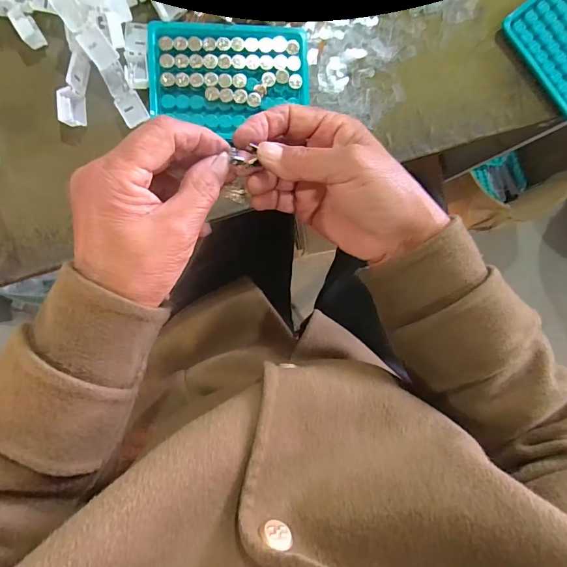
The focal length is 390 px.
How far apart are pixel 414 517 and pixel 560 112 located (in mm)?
384

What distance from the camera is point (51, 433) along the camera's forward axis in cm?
20.7

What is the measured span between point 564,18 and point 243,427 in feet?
1.474

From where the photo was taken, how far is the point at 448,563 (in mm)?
162

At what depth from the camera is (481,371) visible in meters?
0.254

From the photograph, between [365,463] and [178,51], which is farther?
[178,51]

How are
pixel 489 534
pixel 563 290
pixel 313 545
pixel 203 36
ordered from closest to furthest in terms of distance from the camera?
1. pixel 489 534
2. pixel 313 545
3. pixel 203 36
4. pixel 563 290

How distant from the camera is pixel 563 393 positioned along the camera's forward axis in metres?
0.259

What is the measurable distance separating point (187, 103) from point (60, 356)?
0.221m

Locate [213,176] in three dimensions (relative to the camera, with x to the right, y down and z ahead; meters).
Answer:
(-0.041, -0.063, 0.233)

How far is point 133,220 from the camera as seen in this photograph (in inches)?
8.16

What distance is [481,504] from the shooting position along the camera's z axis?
0.169m

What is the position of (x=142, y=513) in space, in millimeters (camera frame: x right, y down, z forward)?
(-61, 99, 169)

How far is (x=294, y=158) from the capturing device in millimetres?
238

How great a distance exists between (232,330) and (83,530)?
0.266 meters

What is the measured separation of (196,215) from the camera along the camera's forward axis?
0.225m

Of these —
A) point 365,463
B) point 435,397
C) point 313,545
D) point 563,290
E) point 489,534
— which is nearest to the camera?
point 489,534

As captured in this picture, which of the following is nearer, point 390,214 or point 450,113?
point 390,214

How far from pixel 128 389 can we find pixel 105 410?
0.018 meters

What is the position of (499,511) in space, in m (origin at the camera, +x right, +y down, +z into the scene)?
(0.090, 0.096, 0.164)

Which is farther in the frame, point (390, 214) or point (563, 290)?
point (563, 290)

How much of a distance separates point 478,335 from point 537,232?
1.027m

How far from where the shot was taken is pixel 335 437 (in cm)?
23.4
